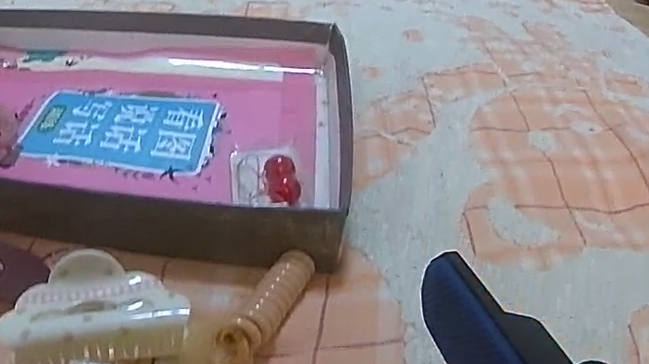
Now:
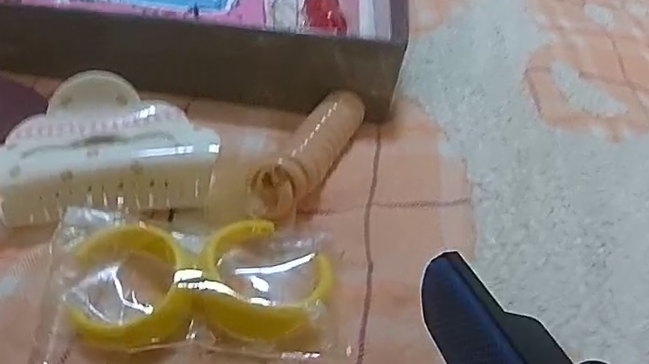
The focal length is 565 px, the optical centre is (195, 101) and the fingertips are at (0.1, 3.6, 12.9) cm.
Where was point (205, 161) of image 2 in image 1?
[178, 322]
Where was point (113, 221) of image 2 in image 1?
out of view
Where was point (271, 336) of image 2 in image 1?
out of view
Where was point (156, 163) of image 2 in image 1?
[139, 326]
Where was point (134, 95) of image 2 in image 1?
[119, 268]
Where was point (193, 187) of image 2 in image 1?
[169, 341]
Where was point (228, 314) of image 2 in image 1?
out of view
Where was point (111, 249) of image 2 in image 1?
out of view
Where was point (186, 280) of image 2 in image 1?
out of view
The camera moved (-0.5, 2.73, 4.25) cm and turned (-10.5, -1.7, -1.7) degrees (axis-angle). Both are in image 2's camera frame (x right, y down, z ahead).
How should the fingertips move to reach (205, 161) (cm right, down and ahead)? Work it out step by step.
In image 1: (178, 322)
Lens distortion: too large to triangulate
Depth by eye ≈ 17.1 cm
Right of the camera = (x − centre x) × depth / focal length = (205 − 195) × 17.1 / 565 = 0.3 cm
Down from the camera = (y − centre y) × depth / focal length = (161 − 101) × 17.1 / 565 = 1.8 cm
Offset = (right, down, depth) − fingertips = (0.3, 1.8, 17.1) − (0.1, 3.6, 12.9) = (0.2, -1.8, 4.2) cm
Is that point where the fingertips would close? no
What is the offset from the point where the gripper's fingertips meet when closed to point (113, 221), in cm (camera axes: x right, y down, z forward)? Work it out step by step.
In image 1: out of view, so can't triangulate
Depth by eye ≈ 16.1 cm
Right of the camera = (x − centre x) × depth / focal length = (113 − 195) × 16.1 / 565 = -2.3 cm
Down from the camera = (y − centre y) × depth / focal length = (221 − 101) × 16.1 / 565 = 3.4 cm
Offset = (right, down, depth) − fingertips = (-2.3, 3.4, 16.1) − (0.1, 3.6, 12.9) = (-2.4, -0.2, 3.2) cm
Is that point where the fingertips would close? no
